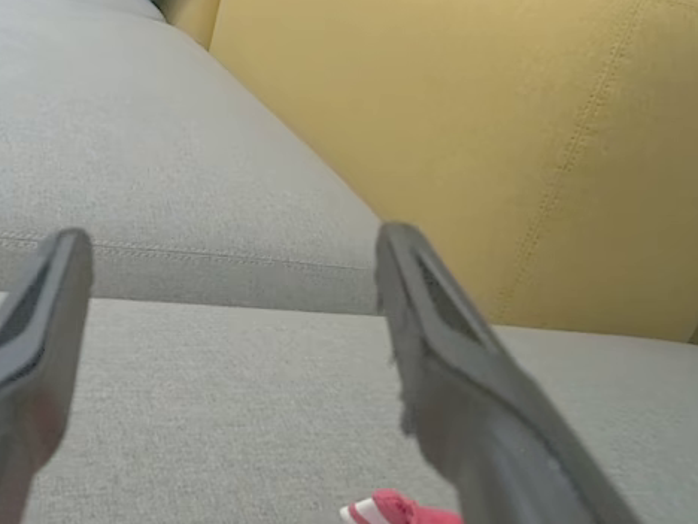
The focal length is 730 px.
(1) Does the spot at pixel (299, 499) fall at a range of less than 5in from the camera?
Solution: no
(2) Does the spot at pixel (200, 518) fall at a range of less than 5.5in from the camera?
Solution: no
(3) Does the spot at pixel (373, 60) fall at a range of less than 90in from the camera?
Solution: yes
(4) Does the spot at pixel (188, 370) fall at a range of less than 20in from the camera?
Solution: yes
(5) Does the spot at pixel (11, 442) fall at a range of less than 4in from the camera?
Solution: yes
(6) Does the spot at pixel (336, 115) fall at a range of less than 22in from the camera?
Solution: no
